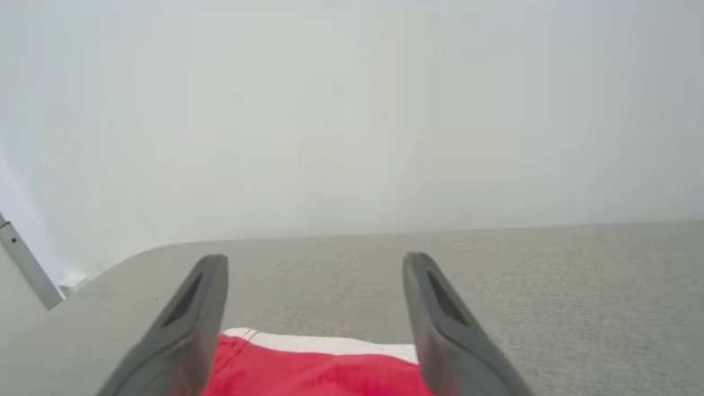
Input: Please compute the straight-line distance between point 286,91 and point 604,227. Give it in centimetres.
Output: 40.8 cm
Input: Of point 604,227 and point 76,262, which is a longer way from the camera?
Output: point 76,262
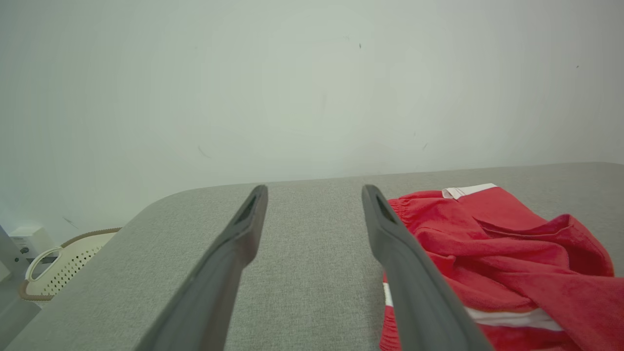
Input: Please compute the straight-line distance between point 159,125 and point 225,272. Give it in centimetres.
Output: 61.0 cm
Input: Of the cream perforated basket at pixel 63,263 and point 225,272, which is a longer way from the camera?
Output: the cream perforated basket at pixel 63,263
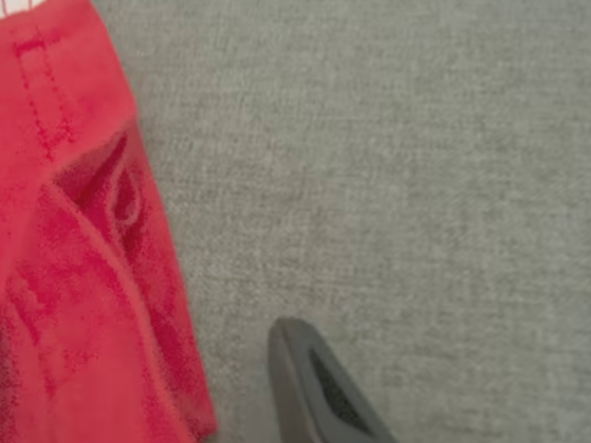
Input: Please compute the straight-line distance between point 171,69 and point 570,239. Give it in centimetres.
Output: 8.1 cm
Input: Of point 473,248 and point 227,82, which is a longer way from the camera?
Output: point 227,82
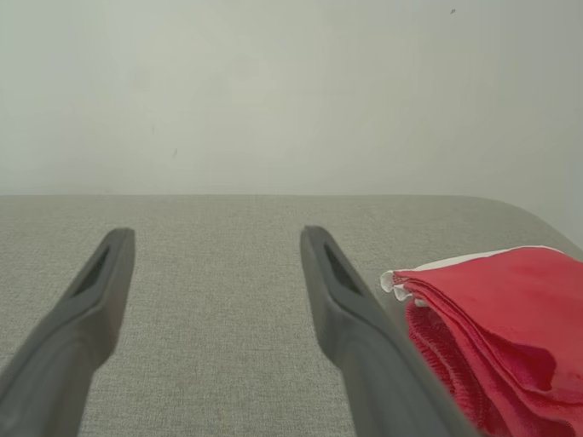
Input: Please compute the straight-line distance between point 216,80 and point 496,246. Give it in centimetres.
Output: 38.7 cm
Input: Of point 528,323 and point 216,80, which is a longer way from the camera?
Output: point 216,80
